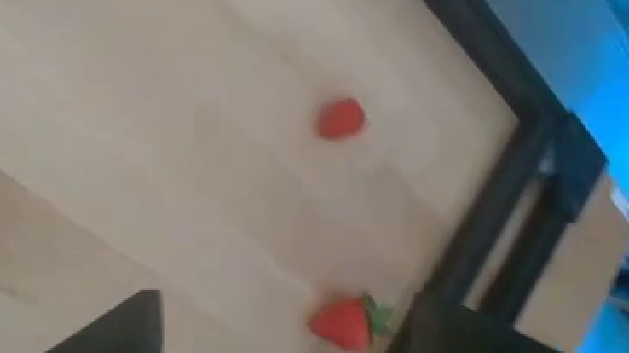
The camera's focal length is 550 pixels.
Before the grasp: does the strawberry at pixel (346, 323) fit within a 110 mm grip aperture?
yes

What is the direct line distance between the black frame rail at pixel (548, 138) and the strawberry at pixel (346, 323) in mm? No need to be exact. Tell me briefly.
Around 213 mm.

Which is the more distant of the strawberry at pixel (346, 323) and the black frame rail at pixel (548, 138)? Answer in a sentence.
The black frame rail is more distant.

